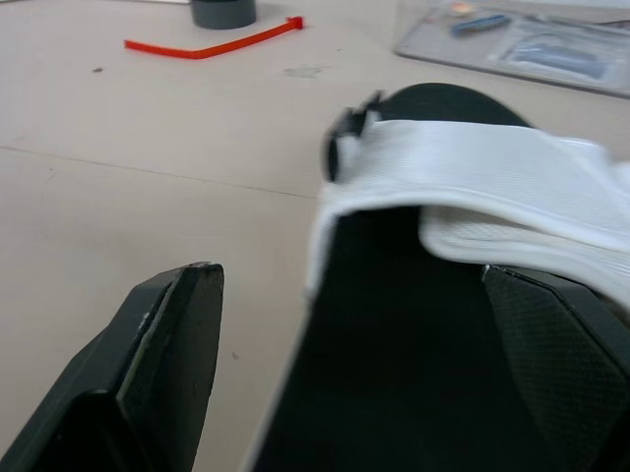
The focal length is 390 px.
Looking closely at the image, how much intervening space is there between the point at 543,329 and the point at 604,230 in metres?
0.08

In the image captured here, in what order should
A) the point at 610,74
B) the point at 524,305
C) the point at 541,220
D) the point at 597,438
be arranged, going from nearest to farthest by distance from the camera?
the point at 597,438 → the point at 524,305 → the point at 541,220 → the point at 610,74

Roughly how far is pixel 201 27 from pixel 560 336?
45.4 centimetres

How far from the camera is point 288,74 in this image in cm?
32.8

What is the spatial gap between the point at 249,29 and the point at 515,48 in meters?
0.26

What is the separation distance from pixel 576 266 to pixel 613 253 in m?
0.02

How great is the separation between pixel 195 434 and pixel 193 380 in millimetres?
11

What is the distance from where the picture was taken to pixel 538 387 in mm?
76

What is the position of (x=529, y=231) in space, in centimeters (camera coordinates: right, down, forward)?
(7.3, -0.2, 12.7)

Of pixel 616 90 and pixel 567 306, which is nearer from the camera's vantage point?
pixel 567 306

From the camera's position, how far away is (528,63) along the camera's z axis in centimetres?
32.7

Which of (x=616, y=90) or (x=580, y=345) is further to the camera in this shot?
(x=616, y=90)

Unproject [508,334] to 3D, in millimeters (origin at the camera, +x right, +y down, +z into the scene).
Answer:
(46, 23, 88)

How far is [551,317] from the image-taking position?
0.235 feet

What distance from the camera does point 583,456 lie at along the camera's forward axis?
6.4 centimetres

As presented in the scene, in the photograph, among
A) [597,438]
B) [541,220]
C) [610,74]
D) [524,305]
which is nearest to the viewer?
[597,438]

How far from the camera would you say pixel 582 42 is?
30.8 cm

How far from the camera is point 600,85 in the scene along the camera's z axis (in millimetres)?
311

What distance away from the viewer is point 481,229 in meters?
0.13

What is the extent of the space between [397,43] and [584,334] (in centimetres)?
36.2

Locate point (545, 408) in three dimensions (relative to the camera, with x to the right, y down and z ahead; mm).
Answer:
(46, 33, 73)

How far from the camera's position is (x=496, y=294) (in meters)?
0.10

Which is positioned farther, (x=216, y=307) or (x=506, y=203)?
(x=506, y=203)
